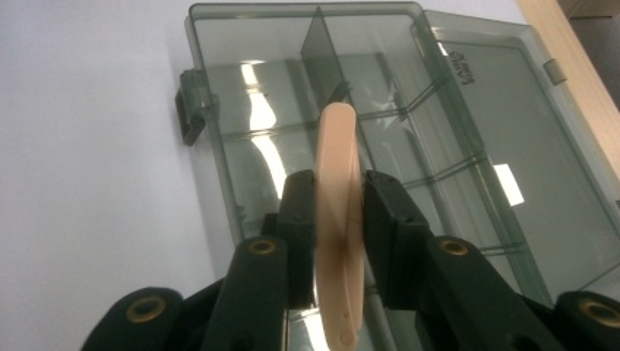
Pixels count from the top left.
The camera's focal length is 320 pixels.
Give the 3D distance separating the spot at pixel (487,271) and the spot at pixel (116,196).
approx. 152 mm
In this picture, how far from the camera is the spot at pixel (414,227)?
approx. 71 mm
From the viewpoint of this shot, is the spot at pixel (56,92) under 400 mm away?
yep
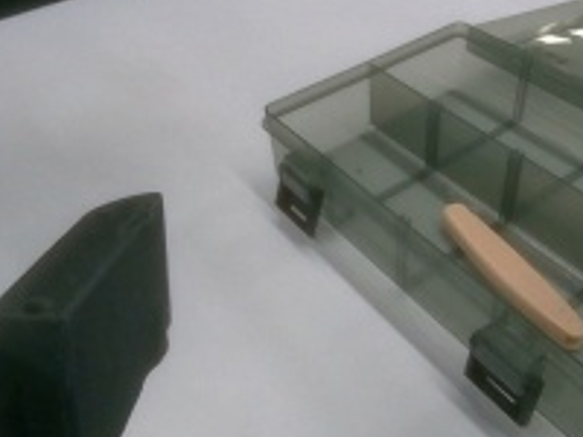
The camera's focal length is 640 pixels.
Give the 3D distance separating the spot at pixel (301,324) and the spot at pixel (432,252).
approx. 63 mm
In this picture, how far from the camera is the spot at pixel (397,173)?
approx. 313 mm
From the viewpoint of this shot, is the spot at pixel (301,324) under 100 mm away?
nope
